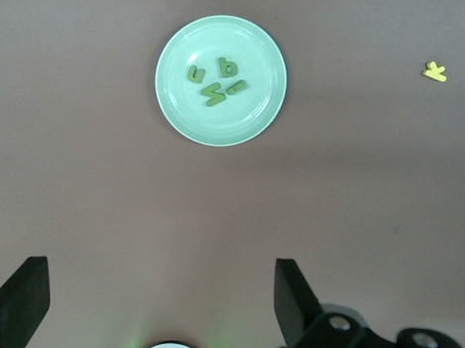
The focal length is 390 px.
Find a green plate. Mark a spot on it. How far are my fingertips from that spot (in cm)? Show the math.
Where the fingertips would meet: at (161, 280), depth ≈ 16.4 cm
Green plate: at (220, 70), depth ≈ 60.4 cm
Ahead = object depth − fingertip depth = 60.4 − 16.4 = 44.0 cm
Right of the fingertips ≈ 6.5 cm
Down from the fingertips ≈ -16.3 cm
Total distance = √(ahead² + right² + down²) = √(44.0² + 6.5² + (-16.3)²) = 47.4 cm
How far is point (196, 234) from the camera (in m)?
0.68
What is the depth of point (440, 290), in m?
0.67
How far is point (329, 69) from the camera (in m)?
0.60
